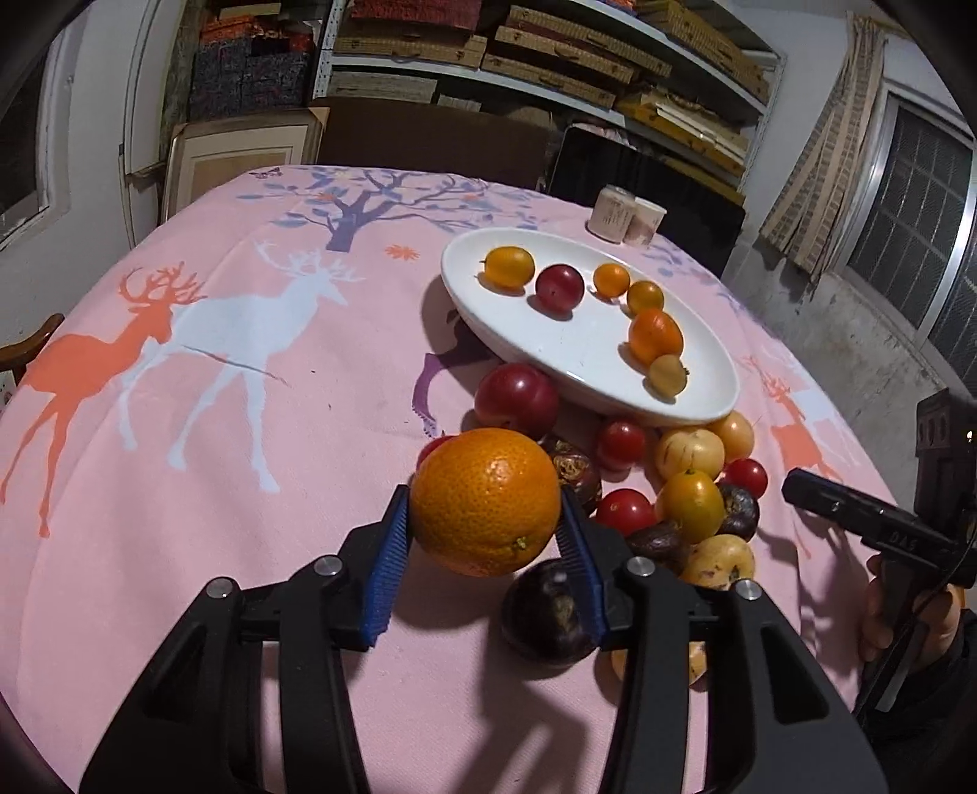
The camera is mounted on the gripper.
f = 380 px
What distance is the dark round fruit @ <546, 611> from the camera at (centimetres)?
approx. 11.0 centimetres

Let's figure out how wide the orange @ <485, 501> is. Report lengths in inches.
approx. 1.7 inches

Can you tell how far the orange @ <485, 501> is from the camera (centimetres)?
approx. 9.5 centimetres

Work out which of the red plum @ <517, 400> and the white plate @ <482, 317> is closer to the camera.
the red plum

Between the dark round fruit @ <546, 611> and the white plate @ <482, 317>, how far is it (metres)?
approx. 0.147 metres

